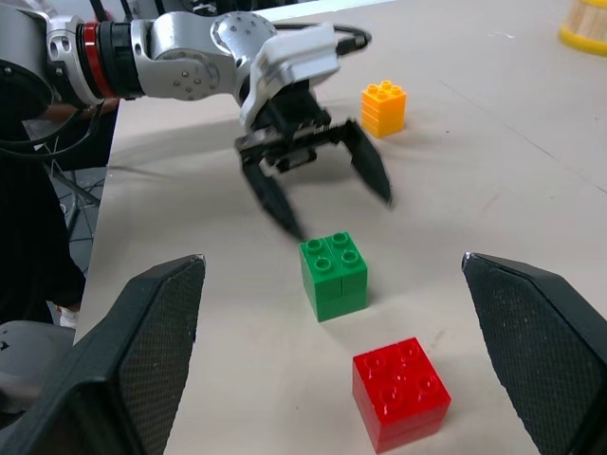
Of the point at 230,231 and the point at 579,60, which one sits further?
the point at 579,60

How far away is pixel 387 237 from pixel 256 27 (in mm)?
193

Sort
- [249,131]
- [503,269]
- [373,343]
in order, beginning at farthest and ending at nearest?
1. [249,131]
2. [373,343]
3. [503,269]

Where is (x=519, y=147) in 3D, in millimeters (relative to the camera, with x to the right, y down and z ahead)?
(199, -72, 332)

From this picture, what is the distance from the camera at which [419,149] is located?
1.112ft

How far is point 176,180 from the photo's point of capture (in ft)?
1.110

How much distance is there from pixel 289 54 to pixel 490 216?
179mm

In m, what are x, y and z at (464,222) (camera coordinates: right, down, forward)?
(0.119, -0.004, 0.265)

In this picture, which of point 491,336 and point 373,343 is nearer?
point 491,336

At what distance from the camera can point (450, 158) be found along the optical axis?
0.324 metres

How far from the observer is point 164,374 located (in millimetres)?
72

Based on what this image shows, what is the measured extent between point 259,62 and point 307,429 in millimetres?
209

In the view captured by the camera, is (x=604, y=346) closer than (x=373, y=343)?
Yes

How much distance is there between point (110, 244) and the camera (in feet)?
0.934

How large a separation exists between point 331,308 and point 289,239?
69mm

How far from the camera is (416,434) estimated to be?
6.31 inches

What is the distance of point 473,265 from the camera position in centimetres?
9.7

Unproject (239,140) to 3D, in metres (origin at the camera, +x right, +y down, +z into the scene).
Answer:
(-0.043, -0.064, 0.277)

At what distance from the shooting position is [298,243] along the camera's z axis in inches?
10.26

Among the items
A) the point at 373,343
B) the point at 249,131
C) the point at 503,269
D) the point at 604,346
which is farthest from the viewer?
the point at 249,131

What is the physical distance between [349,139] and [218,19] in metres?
0.140

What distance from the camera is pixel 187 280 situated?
3.45 inches

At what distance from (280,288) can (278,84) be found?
0.418ft
